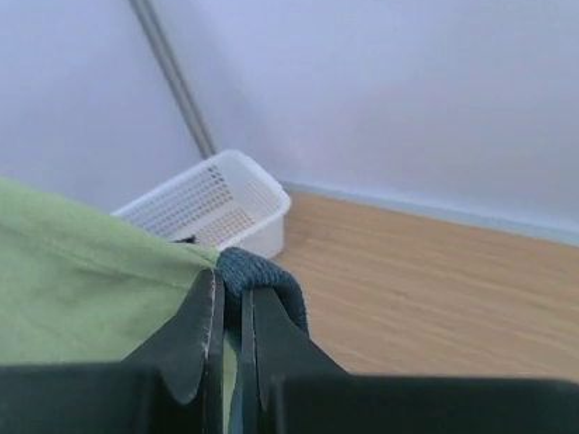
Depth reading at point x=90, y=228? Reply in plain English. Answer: The camera is 19.0 centimeters from point x=90, y=228.
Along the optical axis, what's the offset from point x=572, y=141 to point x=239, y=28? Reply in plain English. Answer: Approximately 18.2 centimeters.
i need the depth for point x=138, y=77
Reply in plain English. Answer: Somewhere near 102.6 centimeters.
